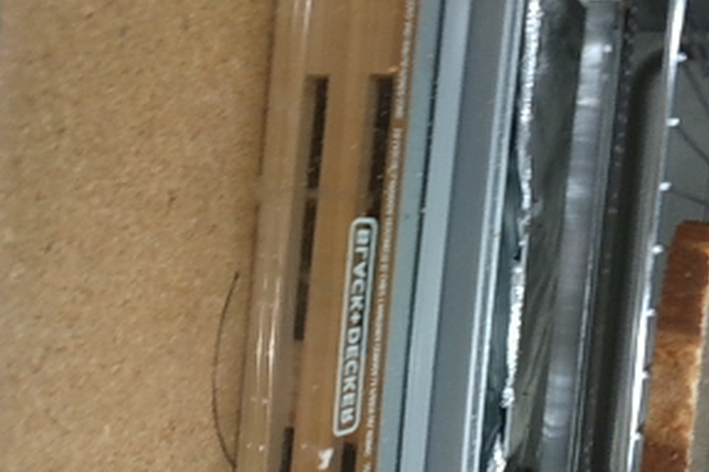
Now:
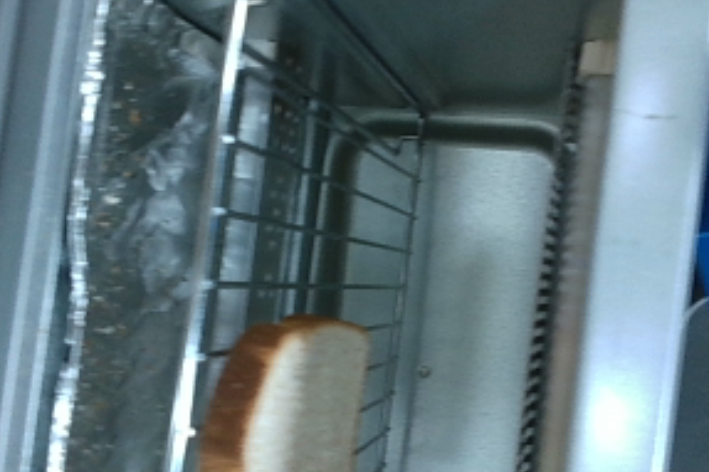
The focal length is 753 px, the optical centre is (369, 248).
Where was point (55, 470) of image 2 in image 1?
[512, 350]
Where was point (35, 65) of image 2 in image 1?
[492, 9]
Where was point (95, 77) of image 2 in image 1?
[537, 15]
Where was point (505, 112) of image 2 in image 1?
out of view
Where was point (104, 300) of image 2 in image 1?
hidden
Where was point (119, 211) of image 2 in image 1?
hidden
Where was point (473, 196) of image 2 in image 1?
out of view
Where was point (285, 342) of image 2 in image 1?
out of view
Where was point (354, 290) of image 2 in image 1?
[653, 215]
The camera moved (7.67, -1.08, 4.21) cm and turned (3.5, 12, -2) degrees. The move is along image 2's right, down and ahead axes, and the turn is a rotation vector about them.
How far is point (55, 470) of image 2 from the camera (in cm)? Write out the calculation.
In image 1: (512, 350)
Lens distortion: small
Corrected for the turn = (512, 350) rotated by (-3.5, -12, 2) degrees = (349, 397)
Parallax in x = 349 - 55 = 294 px
Pixels from centre = 349 - 369 = -20 px
Depth = (focal length * move right - pixels from centre * move ahead) / parallax = (753 * 7.67 - (-20) * 4.21) / 294 = (5775.51 - (-84.2)) / 294 = 5859.71 / 294 = 19.9 cm
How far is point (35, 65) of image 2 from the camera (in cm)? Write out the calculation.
In image 1: (492, 9)
Lens distortion: small
Corrected for the turn = (492, 9) rotated by (-3.5, -12, 2) degrees = (340, 63)
Parallax in x = 340 - 35 = 305 px
Pixels from centre = 340 - 369 = -29 px
Depth = (focal length * move right - pixels from centre * move ahead) / parallax = (753 * 7.67 - (-29) * 4.21) / 305 = (5775.51 - (-122.09)) / 305 = 5897.6 / 305 = 19.3 cm
